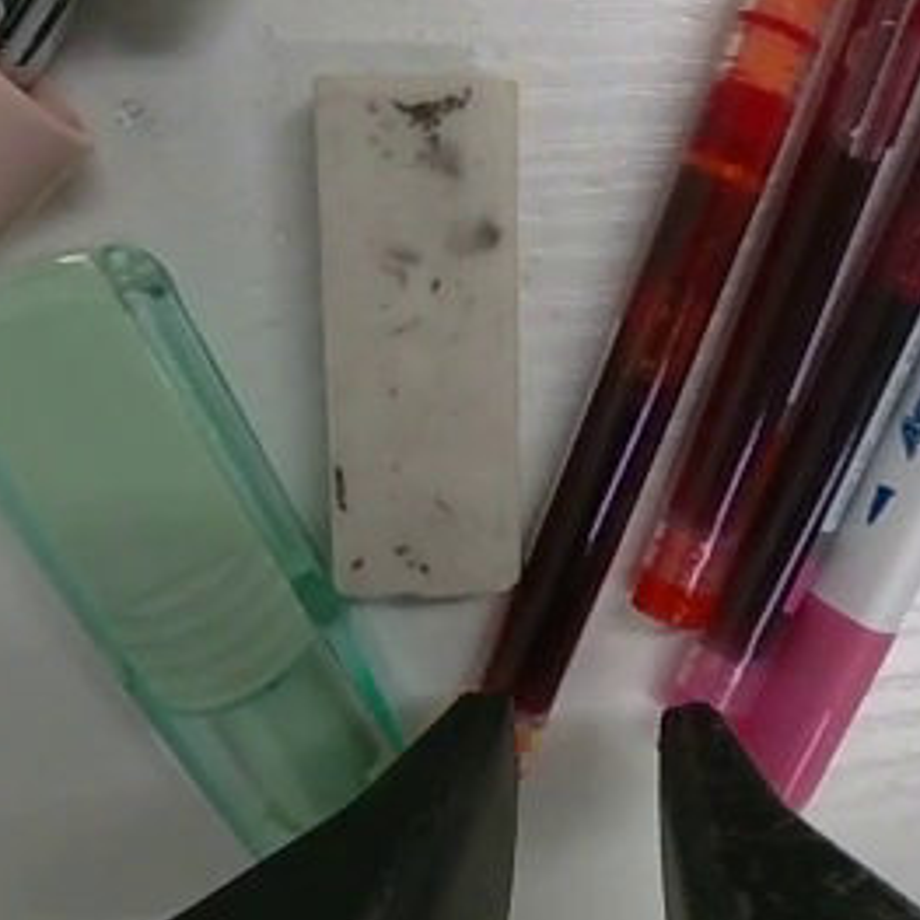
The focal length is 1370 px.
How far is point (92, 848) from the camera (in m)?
0.162
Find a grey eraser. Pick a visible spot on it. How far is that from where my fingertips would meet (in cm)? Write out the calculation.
Where the fingertips would meet: at (581, 725), depth ≈ 14.9 cm
Grey eraser: at (411, 152), depth ≈ 13.7 cm
Ahead = object depth - fingertip depth = 13.7 - 14.9 = -1.2 cm
Right of the fingertips ≈ -1.7 cm
Down from the fingertips ≈ -5.9 cm
Total distance = √(ahead² + right² + down²) = √((-1.2)² + (-1.7)² + (-5.9)²) = 6.3 cm
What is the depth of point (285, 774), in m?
0.154
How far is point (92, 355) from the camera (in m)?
0.136
